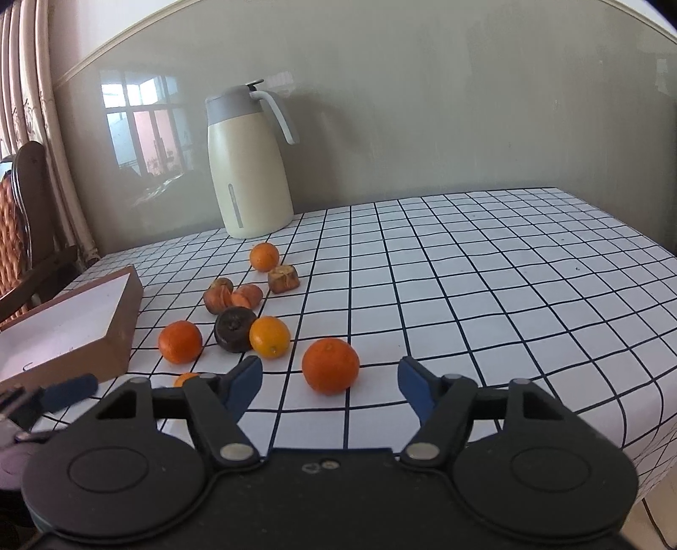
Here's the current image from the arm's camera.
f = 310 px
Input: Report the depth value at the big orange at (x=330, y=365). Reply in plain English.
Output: I'd say 7.9 inches.
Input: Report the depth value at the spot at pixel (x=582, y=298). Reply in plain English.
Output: I'd say 9.2 inches.
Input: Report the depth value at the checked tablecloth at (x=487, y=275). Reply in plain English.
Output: I'd say 12.1 inches.
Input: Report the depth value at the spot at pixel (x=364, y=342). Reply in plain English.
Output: I'd say 10.1 inches.
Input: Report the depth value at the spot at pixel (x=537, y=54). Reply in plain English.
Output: I'd say 17.0 inches.
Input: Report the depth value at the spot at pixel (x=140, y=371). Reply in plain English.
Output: I'd say 10.4 inches.
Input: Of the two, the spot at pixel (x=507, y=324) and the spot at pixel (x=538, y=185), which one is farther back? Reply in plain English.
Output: Probably the spot at pixel (x=538, y=185).
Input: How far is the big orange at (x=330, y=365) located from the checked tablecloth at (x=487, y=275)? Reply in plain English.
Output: They're about 8.1 inches apart.
